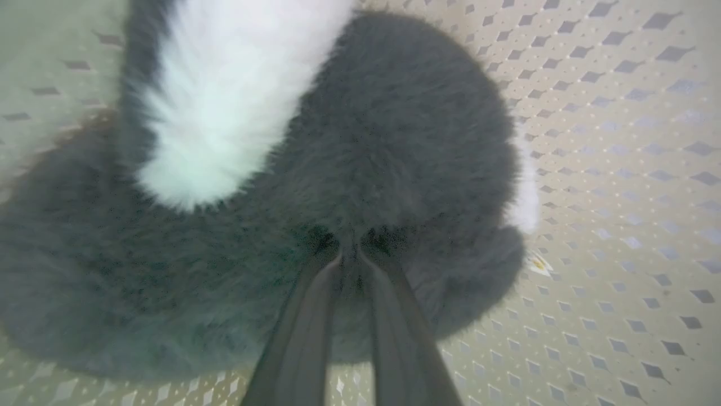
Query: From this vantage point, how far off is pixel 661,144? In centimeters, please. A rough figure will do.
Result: roughly 11 centimeters
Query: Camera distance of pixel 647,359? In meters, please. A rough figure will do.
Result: roughly 0.11 meters
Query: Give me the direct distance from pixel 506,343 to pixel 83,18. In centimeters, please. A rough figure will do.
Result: roughly 23 centimeters
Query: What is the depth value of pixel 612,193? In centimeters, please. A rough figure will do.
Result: roughly 14 centimeters
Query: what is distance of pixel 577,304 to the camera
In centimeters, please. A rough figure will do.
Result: roughly 15 centimeters
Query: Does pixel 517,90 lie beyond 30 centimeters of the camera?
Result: no
